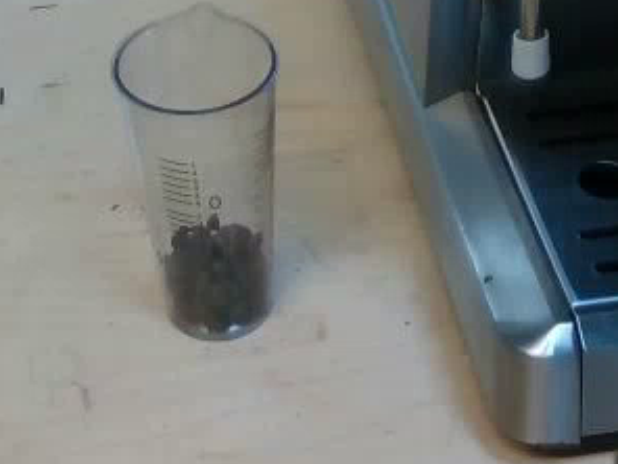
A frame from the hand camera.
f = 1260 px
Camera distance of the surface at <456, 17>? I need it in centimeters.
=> about 45.7 cm
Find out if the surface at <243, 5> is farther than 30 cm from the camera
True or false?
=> true
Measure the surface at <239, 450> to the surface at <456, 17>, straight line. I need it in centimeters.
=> about 17.1 cm
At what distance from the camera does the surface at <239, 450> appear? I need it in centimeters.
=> about 43.1 cm
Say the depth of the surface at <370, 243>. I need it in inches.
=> about 19.8 in
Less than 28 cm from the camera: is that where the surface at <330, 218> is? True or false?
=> false
